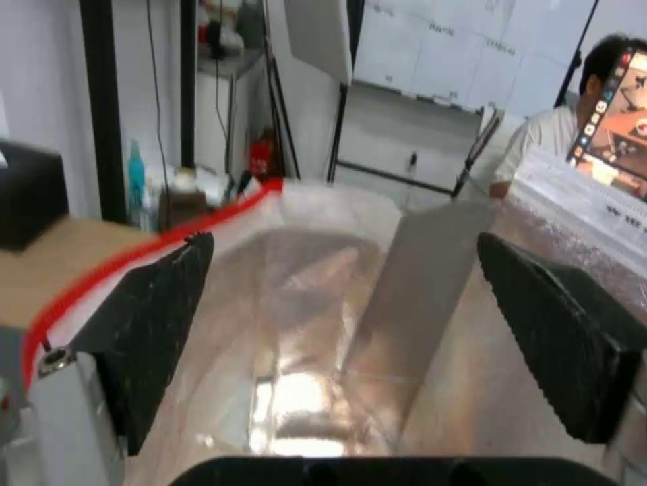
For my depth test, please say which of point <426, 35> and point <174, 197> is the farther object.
Point <426, 35>.

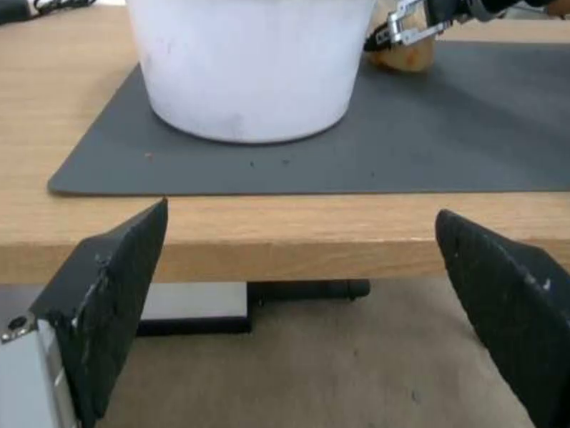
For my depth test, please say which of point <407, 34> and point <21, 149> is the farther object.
Point <407, 34>.

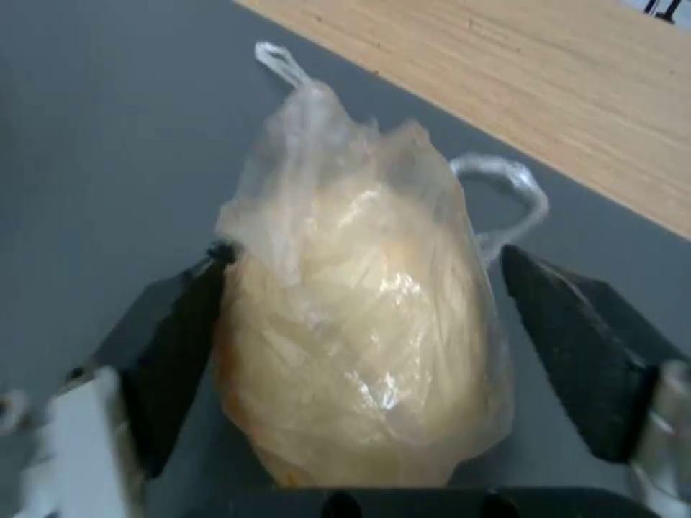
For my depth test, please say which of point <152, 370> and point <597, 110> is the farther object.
Point <597, 110>.

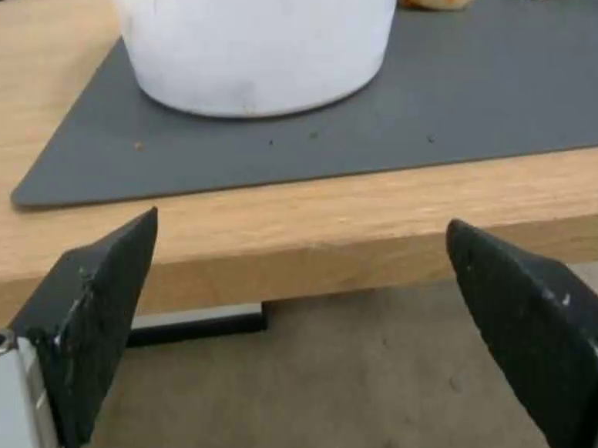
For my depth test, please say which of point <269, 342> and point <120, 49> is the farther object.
Point <269, 342>.

